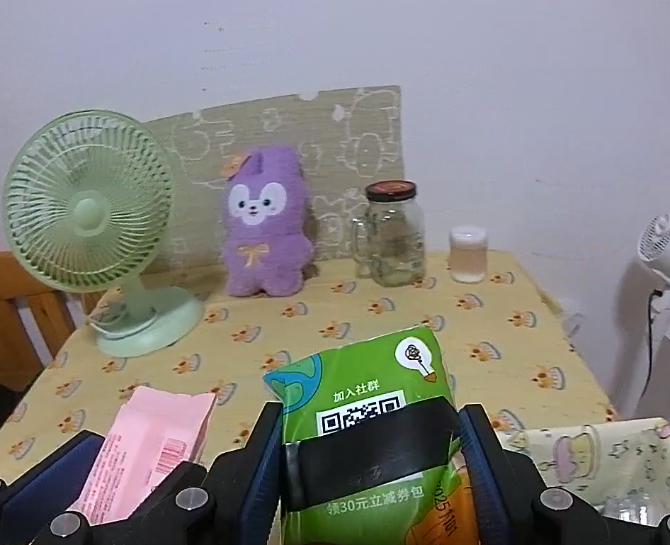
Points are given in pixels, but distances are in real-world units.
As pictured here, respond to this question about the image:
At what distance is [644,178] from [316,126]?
1.952 ft

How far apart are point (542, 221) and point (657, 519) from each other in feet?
1.941

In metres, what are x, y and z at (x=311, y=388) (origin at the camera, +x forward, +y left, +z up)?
(0.114, 0.007, -0.031)

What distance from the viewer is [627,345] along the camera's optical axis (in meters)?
0.796

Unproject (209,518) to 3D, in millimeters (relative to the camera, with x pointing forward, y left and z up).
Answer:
(72, 25, -46)

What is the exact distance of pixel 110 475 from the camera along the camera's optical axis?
121mm

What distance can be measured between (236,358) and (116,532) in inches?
17.79

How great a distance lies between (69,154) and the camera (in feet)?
1.312

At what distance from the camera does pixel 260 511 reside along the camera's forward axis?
0.081 meters

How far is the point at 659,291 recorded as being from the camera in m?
0.587

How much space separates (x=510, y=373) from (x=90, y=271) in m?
0.485

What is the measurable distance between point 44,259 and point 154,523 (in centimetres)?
47.5

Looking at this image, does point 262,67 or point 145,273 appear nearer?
point 262,67

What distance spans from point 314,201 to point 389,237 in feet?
0.537

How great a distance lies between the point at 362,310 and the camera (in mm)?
577

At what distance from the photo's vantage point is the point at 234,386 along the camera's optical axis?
18.19 inches

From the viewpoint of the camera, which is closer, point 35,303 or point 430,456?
point 430,456

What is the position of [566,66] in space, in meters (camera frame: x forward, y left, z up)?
(0.581, -0.365, 0.343)

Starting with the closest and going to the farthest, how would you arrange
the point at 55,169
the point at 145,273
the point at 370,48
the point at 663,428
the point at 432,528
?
1. the point at 432,528
2. the point at 663,428
3. the point at 55,169
4. the point at 370,48
5. the point at 145,273

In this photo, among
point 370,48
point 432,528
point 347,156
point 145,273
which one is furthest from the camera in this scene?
point 145,273

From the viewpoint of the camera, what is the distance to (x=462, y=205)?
2.275 ft

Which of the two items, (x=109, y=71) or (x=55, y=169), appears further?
(x=109, y=71)

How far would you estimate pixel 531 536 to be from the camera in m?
0.063
